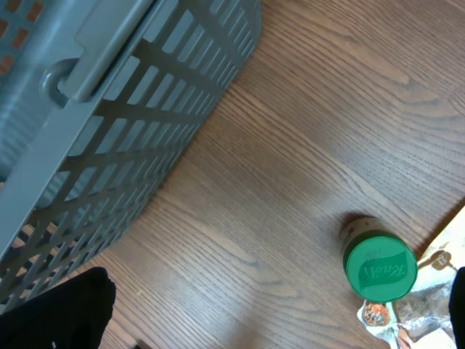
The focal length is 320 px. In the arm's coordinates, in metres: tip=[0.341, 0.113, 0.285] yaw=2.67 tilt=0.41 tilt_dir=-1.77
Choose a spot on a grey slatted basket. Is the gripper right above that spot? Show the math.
Grey slatted basket: at (73, 140)
Where the gripper would land: (294, 188)
Offset right in the picture ~ -0.094 m
Offset up in the picture ~ 0.046 m
Picture right, in the arm's axes = (cos(yaw), sin(yaw)) = (cos(2.67), sin(2.67)) = (-0.891, 0.454)
Picture up, in the arm's axes = (-sin(yaw), cos(yaw)) = (-0.454, -0.891)
Move = offset right * picture right + offset up * picture up = -0.094 * (-0.891, 0.454) + 0.046 * (-0.454, -0.891) = (0.063, -0.084) m
New position = tip + move = (0.341, 0.113) + (0.063, -0.084) = (0.404, 0.029) m
Distance to move = sqrt(0.063**2 + (-0.084)**2) = 0.105 m
Lined up (within 0.02 m)? 0.105 >= 0.02, so no
